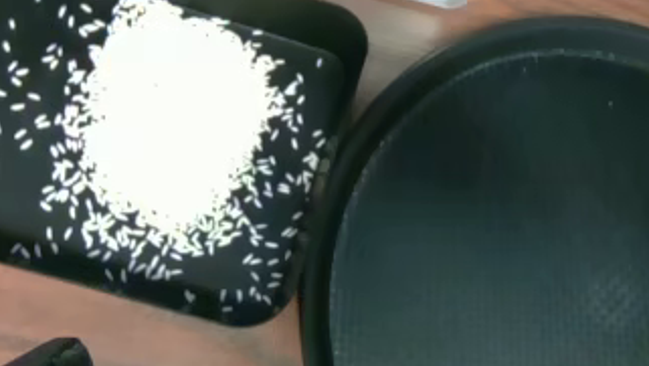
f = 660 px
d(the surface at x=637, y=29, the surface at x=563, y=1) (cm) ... 5.6
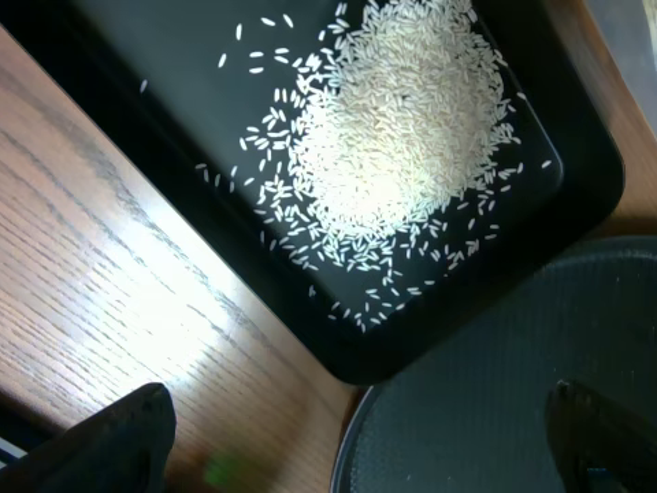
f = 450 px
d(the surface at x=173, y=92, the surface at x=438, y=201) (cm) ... 15.4
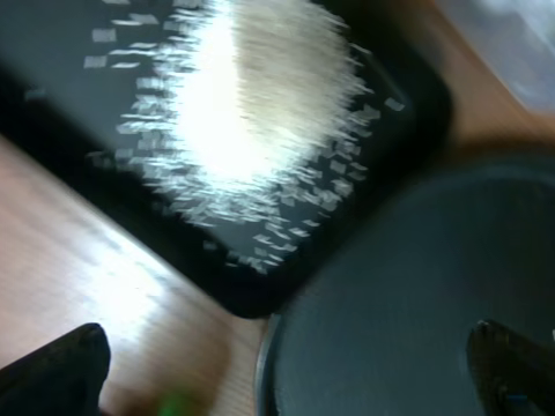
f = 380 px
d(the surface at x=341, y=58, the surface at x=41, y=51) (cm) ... 17.9
